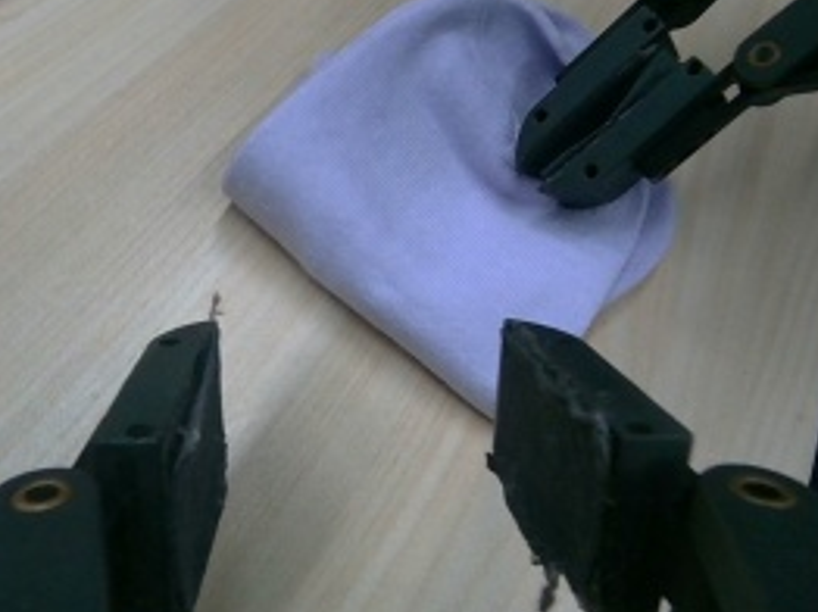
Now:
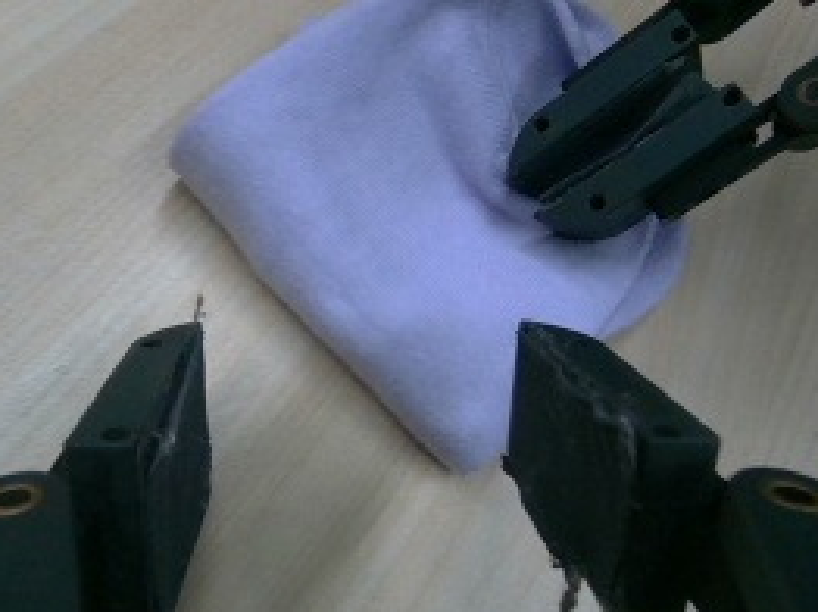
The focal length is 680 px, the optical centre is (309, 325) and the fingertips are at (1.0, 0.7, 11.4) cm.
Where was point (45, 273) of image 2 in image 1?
[75, 311]
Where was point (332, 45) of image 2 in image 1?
[352, 73]
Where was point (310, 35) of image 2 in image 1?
[333, 67]
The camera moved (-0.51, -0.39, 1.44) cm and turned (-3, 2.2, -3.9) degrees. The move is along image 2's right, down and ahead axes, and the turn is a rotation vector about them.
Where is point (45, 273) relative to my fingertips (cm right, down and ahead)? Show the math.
Match in image 1: (75, 311)
Lens distortion: small, but the parallax is too slight for a reliable depth
Estimated depth ≈ 12.5 cm
Right of the camera = (x - centre x) × depth / focal length = (45 - 309) × 12.5 / 680 = -4.9 cm
Down from the camera = (y - centre y) × depth / focal length = (273 - 325) × 12.5 / 680 = -1.0 cm
From the fingertips = (right, down, depth) - fingertips = (-4.9, -1.0, 12.5) - (1.0, 0.7, 11.4) = (-5.9, -1.7, 1.1) cm
Between the fingers? no
